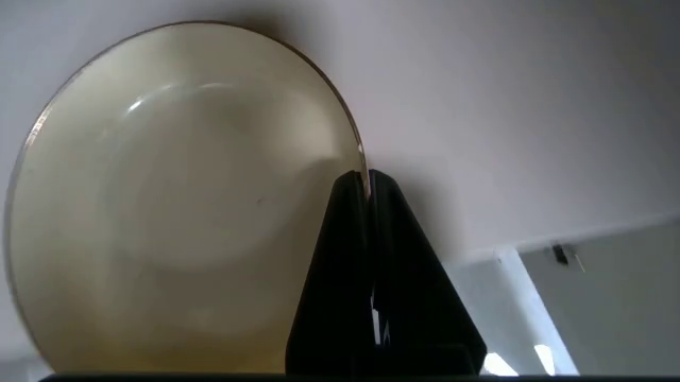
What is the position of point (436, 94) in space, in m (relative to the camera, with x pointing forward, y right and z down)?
(0.163, 0.045, -0.045)

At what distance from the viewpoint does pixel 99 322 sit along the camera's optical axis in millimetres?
151

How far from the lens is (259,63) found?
15.0 centimetres

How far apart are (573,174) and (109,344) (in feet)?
0.698

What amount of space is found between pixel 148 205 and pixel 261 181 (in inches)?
2.22

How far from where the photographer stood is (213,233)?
165mm

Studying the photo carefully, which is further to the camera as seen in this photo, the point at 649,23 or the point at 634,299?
the point at 634,299

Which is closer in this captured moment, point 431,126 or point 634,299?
point 431,126

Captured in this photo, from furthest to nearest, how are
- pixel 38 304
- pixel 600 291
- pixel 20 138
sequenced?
1. pixel 600 291
2. pixel 20 138
3. pixel 38 304

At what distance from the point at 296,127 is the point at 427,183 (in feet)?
0.212

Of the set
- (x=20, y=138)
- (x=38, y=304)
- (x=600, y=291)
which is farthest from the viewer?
(x=600, y=291)

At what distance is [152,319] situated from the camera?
159 mm

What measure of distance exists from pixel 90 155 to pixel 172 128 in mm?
39

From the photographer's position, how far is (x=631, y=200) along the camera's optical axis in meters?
0.146

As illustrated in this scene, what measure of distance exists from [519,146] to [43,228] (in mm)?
211

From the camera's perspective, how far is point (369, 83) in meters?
0.169

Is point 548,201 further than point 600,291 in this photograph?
No

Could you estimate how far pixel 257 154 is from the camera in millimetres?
162

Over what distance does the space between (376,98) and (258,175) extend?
0.221 ft

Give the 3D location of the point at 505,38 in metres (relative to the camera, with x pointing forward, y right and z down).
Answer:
(0.161, 0.077, -0.071)

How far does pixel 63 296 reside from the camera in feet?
0.478

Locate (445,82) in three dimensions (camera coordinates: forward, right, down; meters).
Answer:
(0.163, 0.050, -0.051)

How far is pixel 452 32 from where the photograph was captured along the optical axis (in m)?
0.165
